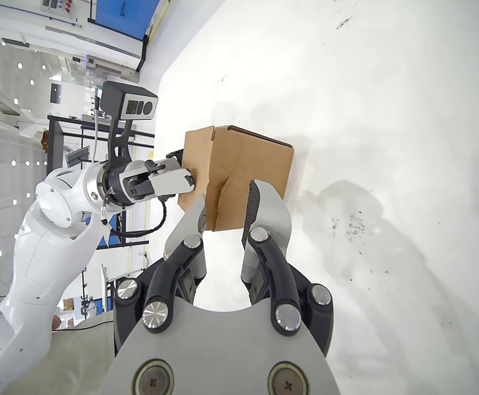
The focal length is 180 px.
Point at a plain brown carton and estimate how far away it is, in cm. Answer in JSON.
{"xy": [223, 158], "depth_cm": 14.1}
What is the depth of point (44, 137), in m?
0.895
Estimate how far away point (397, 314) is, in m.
0.106
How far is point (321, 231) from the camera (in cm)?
15.2
